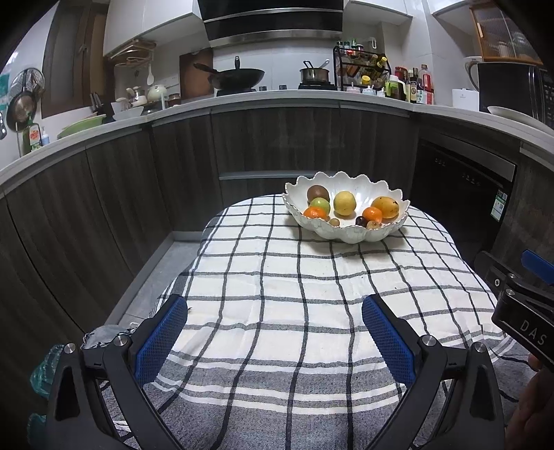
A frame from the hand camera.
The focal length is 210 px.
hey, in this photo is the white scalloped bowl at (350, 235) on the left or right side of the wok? Right.
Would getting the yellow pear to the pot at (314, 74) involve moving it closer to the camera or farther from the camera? Farther.
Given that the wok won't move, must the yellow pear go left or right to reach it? Left.
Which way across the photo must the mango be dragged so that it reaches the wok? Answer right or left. Left.
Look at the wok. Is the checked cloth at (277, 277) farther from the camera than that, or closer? Closer.
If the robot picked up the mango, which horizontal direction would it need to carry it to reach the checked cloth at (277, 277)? Left.
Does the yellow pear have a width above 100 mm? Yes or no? No.
